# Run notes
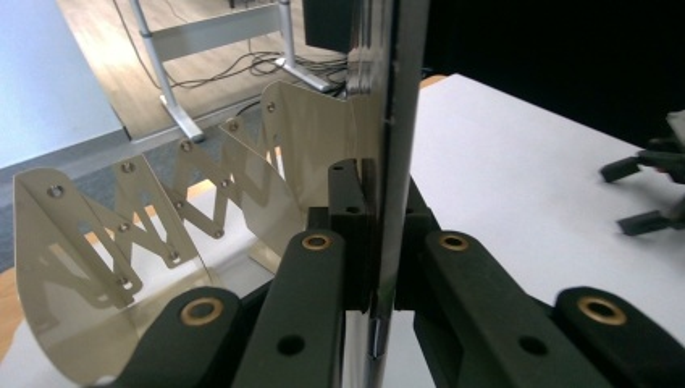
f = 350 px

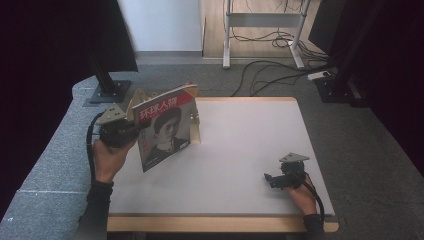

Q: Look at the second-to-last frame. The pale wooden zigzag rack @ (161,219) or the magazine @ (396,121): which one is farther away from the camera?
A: The pale wooden zigzag rack
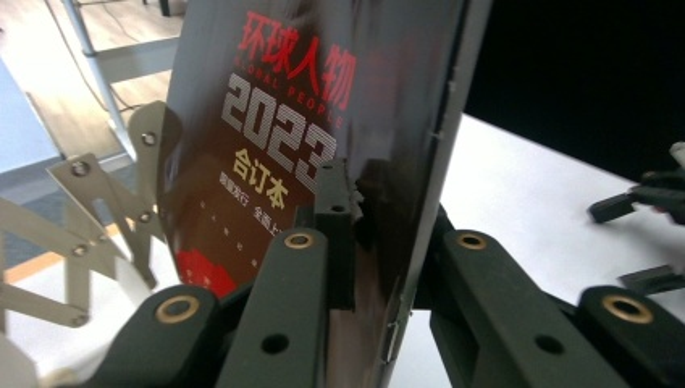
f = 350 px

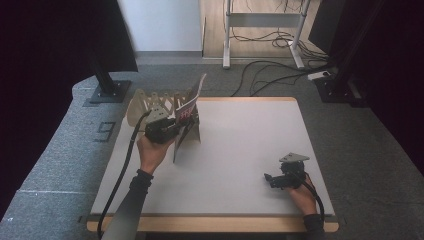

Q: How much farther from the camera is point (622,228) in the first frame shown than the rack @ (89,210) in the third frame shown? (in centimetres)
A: 18.4 centimetres
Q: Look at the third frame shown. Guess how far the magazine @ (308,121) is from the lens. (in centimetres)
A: ~12.6 centimetres
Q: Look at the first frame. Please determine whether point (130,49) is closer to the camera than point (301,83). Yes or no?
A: No
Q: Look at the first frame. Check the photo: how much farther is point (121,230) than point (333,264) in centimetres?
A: ~22.7 centimetres
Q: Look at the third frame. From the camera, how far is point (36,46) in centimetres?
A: ~258.6 centimetres
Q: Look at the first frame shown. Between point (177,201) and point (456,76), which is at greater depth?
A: Point (456,76)
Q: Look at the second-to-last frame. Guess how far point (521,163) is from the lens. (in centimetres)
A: ~48.0 centimetres
